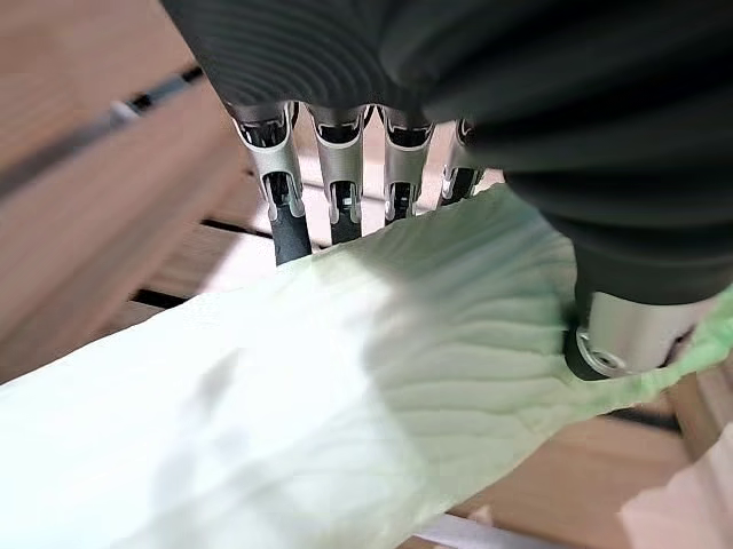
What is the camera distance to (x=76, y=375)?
0.385 ft

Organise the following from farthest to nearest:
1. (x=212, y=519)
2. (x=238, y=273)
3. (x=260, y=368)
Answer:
(x=238, y=273), (x=260, y=368), (x=212, y=519)

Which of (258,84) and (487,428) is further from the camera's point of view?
(487,428)

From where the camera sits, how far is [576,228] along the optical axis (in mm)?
65

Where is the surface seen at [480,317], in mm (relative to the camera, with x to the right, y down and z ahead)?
(34, 7, 114)

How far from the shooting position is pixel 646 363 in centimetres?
8.6

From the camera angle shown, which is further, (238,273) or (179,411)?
(238,273)

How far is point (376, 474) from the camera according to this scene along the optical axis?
0.10 m

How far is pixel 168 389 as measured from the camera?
4.37 inches

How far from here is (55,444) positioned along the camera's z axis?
0.10 meters

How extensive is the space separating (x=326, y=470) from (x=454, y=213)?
0.318ft

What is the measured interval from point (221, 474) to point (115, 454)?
0.106ft

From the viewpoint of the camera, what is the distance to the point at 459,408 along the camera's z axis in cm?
10.7

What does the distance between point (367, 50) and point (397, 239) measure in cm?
7.4

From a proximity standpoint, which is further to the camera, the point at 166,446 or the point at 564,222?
the point at 166,446

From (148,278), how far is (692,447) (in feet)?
1.04

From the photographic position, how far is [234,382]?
0.11 metres

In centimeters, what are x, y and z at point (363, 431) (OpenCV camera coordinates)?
(-0.3, 3.9, 10.2)

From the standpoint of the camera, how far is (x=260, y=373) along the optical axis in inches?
4.41

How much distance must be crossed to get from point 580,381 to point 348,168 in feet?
0.36

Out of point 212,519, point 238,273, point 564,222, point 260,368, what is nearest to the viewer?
point 564,222

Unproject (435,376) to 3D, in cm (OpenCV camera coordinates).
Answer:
(1.9, 2.5, 10.8)

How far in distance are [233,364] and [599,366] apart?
10.6cm
